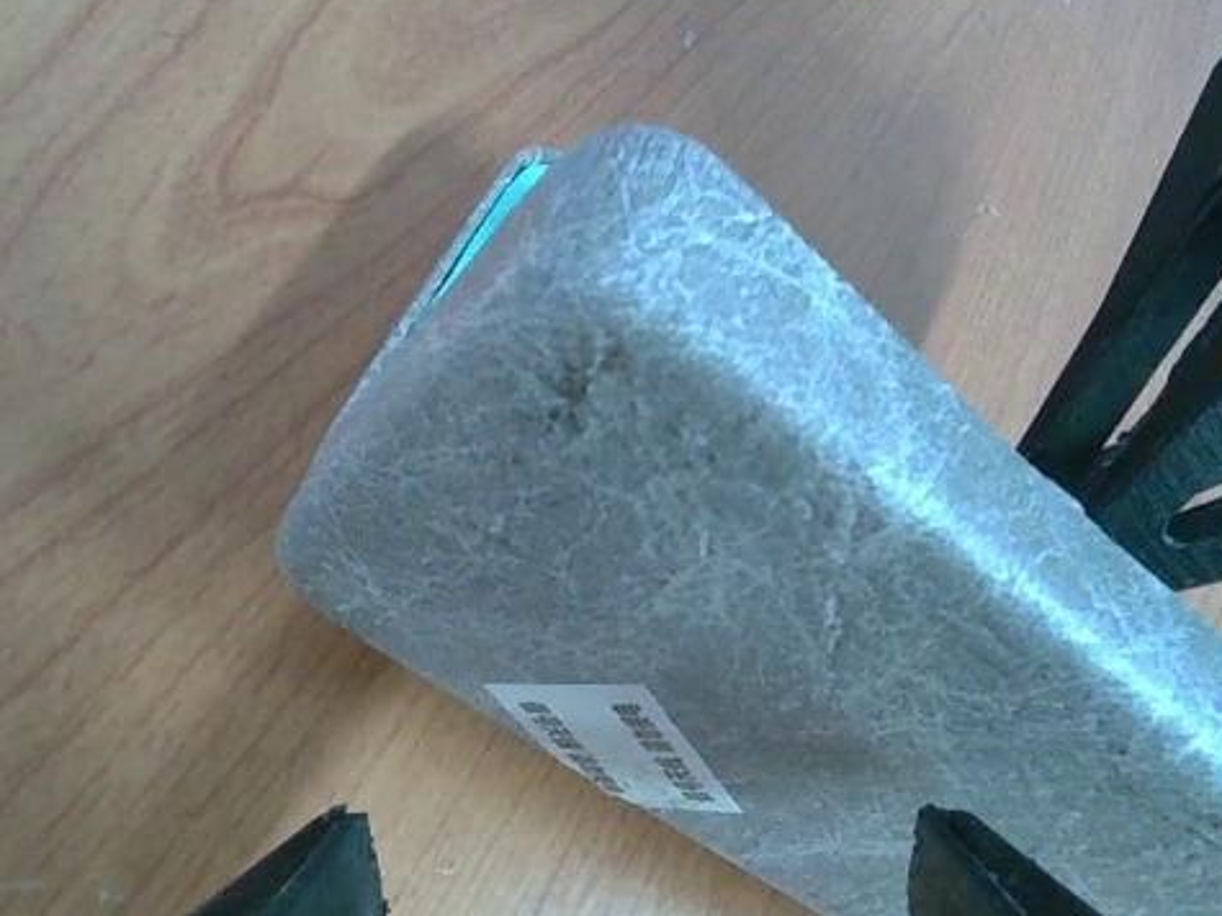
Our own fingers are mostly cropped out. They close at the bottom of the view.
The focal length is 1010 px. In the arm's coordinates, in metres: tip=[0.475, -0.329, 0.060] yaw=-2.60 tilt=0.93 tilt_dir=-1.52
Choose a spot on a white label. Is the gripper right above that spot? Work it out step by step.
White label: pixel (613, 734)
Spot straight below the gripper: (460, 876)
Error right in the image ≈ 0.006 m
Error up in the image ≈ 0.016 m
Image right, in the arm's axes = (cos(yaw), sin(yaw)) = (cos(-2.60), sin(-2.60)) = (-0.857, -0.516)
Image up, in the arm's axes = (-sin(yaw), cos(yaw)) = (0.516, -0.857)
Move = error right * image right + error up * image up = 0.006 * (-0.857, -0.516) + 0.016 * (0.516, -0.857) = (0.003, -0.017) m
Goal = tip + move = (0.475, -0.329) + (0.003, -0.017) = (0.478, -0.346) m
Length of the move = sqrt(0.003^2 + (-0.017)^2) = 0.017 m
Lined up (within 0.02 m)? 0.017 < 0.02, so yes
